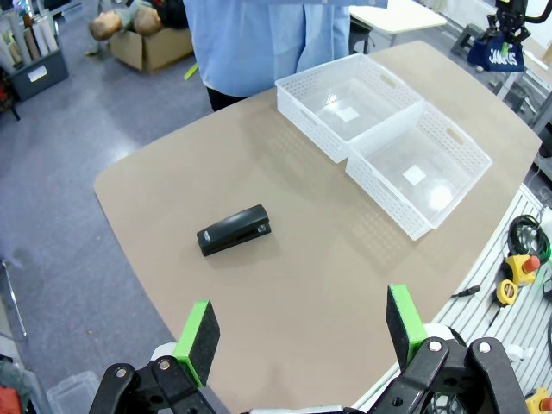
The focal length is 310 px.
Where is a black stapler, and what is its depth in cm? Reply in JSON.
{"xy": [247, 224], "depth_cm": 47.9}
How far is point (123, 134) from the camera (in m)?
1.81
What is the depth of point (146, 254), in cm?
48.5
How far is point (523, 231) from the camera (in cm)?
73.3
